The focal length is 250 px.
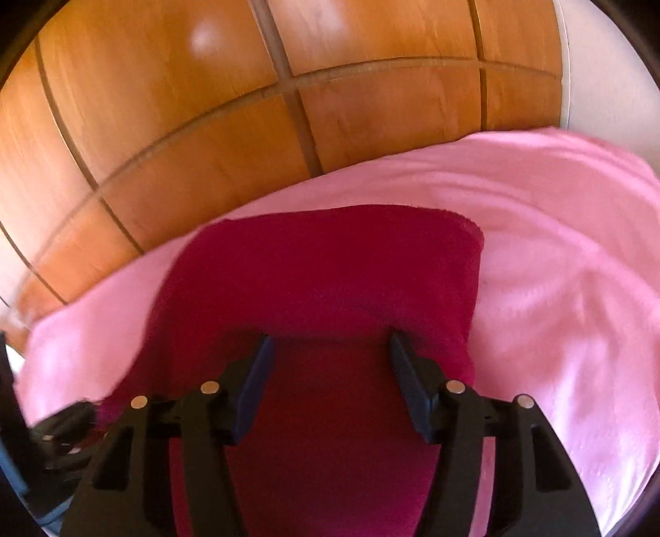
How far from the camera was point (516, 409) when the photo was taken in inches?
2.27

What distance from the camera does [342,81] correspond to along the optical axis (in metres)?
0.30

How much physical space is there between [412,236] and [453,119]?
0.42m

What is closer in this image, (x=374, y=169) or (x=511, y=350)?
(x=511, y=350)

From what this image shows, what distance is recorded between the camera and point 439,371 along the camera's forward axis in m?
0.08

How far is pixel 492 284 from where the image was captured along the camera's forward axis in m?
0.16

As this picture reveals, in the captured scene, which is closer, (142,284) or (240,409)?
(240,409)

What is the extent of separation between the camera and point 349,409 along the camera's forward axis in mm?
98

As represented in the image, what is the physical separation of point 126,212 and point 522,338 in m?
0.60

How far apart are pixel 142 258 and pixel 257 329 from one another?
452mm

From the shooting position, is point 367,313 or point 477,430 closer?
point 477,430

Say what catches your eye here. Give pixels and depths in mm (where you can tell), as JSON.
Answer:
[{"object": "red garment", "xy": [330, 269], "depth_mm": 136}, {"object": "pink sheet", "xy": [557, 269]}]

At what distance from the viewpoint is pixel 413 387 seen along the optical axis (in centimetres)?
8.1

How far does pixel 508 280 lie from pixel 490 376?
3.03 inches

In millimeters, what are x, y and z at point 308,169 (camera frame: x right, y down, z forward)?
(-36, -192, 425)

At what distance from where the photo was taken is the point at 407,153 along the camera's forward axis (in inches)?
15.54

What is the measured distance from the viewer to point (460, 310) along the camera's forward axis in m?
0.12

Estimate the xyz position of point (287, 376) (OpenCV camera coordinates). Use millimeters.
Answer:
(-19, 46, 112)
